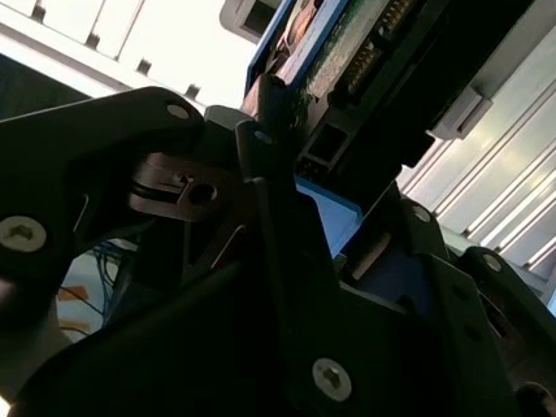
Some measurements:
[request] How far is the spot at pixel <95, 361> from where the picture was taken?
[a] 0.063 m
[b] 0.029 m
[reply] a
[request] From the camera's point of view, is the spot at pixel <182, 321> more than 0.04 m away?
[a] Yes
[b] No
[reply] a
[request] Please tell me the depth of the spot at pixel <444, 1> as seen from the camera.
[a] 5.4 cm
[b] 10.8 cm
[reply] b
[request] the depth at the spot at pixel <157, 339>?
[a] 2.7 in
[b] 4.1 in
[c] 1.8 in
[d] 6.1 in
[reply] a
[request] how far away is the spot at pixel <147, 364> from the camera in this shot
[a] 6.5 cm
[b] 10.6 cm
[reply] a
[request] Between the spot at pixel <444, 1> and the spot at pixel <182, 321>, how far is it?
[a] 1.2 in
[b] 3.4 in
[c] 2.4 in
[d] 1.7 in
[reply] b
